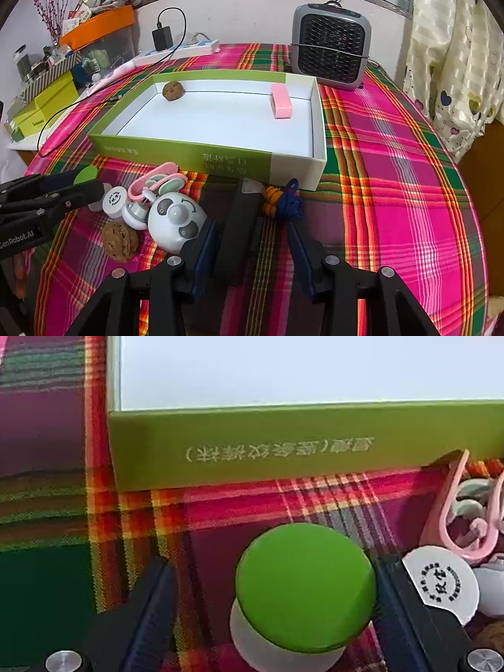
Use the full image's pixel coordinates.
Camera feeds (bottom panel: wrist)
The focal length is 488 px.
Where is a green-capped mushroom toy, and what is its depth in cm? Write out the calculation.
Location: (304, 606)
Endpoints: (235, 593), (372, 611)
Size in pixels = sqrt((372 - 235)^2 + (611 - 593)^2) = 138 px
Actual size: about 3.2 cm
Distance = focal length * actual size / size in pixels = 488 * 3.2 / 138 = 11.3 cm
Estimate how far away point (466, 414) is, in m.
0.153
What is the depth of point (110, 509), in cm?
14.5
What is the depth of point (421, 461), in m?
0.171
